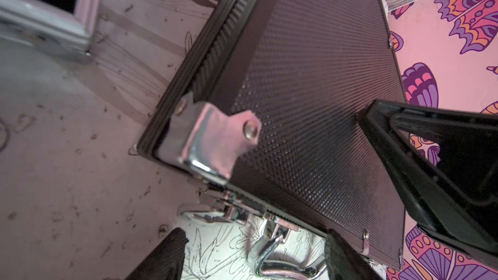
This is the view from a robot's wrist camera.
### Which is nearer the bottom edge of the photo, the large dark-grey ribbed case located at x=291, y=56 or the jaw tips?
the jaw tips

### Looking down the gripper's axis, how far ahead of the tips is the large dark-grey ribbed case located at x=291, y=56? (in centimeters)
2.3

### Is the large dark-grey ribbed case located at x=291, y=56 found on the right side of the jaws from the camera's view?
yes

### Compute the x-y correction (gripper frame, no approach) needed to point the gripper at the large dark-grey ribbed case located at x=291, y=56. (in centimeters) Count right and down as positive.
[1.6, -8.0]

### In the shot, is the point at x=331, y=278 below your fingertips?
yes

